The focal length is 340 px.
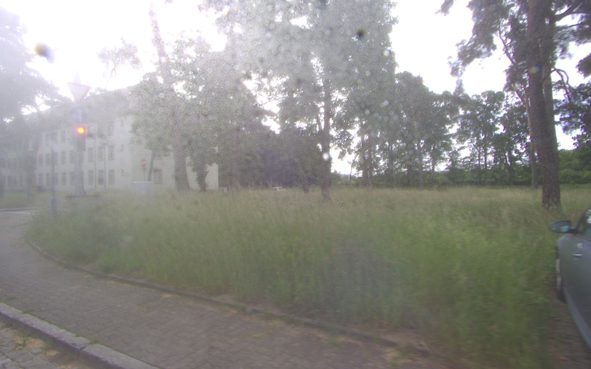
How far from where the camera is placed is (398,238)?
13.5 ft

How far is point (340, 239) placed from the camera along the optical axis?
4621 millimetres

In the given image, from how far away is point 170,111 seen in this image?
1671cm

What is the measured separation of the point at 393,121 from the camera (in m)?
48.1

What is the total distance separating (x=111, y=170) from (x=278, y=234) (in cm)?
5486

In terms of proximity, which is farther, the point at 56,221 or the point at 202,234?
the point at 56,221

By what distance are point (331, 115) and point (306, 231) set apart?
738 inches

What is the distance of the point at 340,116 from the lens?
22.8 meters

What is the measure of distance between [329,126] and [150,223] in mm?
15470

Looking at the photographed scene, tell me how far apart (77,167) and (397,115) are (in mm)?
52229

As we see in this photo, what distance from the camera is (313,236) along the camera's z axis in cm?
482

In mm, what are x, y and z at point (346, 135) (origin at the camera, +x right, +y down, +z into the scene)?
(3167, -2878, 20965)

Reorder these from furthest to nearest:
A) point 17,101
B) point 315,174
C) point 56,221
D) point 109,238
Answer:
point 17,101, point 315,174, point 56,221, point 109,238

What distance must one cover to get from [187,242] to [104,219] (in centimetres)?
293

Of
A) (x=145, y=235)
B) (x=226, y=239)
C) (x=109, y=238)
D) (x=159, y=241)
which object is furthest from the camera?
(x=109, y=238)

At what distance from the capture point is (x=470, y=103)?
25.0 feet

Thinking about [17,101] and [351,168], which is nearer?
[17,101]

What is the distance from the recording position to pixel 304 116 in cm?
1997

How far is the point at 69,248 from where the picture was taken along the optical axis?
639 cm

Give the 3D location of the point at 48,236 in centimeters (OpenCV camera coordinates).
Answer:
(-584, 119, 812)

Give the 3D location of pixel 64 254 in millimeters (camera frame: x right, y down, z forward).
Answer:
(-4529, 1325, 6719)

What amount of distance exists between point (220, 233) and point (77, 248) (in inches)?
122

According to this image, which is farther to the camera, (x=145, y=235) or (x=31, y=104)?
(x=31, y=104)
